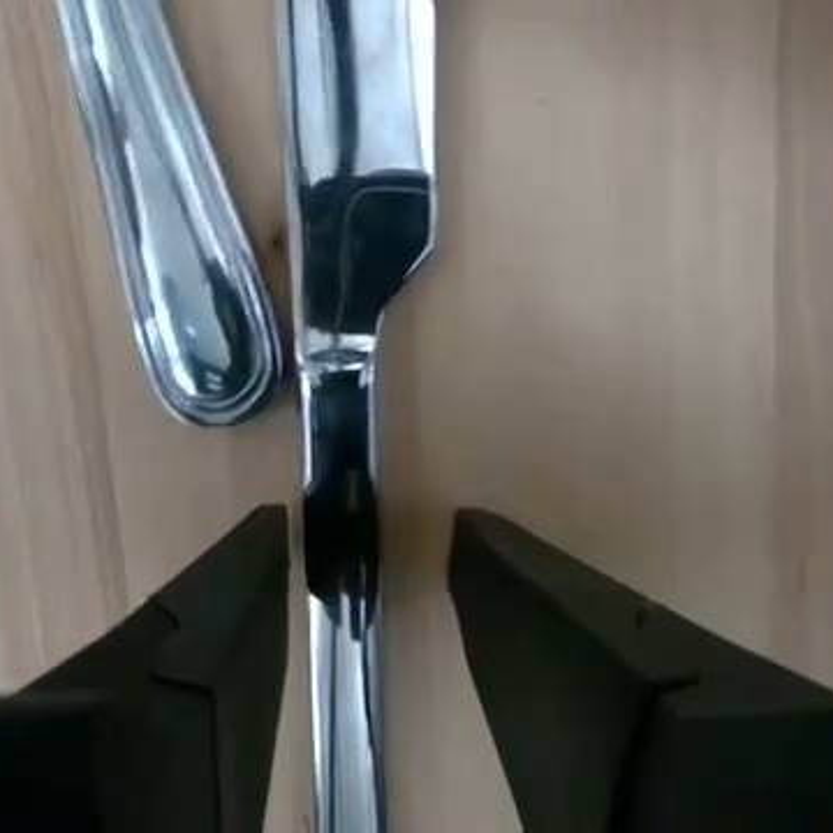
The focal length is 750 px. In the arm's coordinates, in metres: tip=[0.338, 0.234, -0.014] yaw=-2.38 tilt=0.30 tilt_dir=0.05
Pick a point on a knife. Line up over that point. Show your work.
Knife: pixel (352, 42)
Where the gripper would land: (381, 546)
Offset right in the image ≈ -0.002 m
Offset up in the image ≈ 0.064 m
Image right, in the arm's axes = (cos(yaw), sin(yaw)) = (cos(-2.38), sin(-2.38)) = (-0.724, -0.690)
Image up, in the arm's axes = (-sin(yaw), cos(yaw)) = (0.690, -0.724)
Move = offset right × image right + offset up × image up = -0.002 × (-0.724, -0.690) + 0.064 × (0.690, -0.724) = (0.046, -0.045) m
Goal = tip + move = (0.338, 0.234) + (0.046, -0.045) = (0.384, 0.189) m
Length of the move = √(0.046² + (-0.045)²) = 0.064 m
Lined up already (within 0.02 m)? 0.064 ≥ 0.02, so no
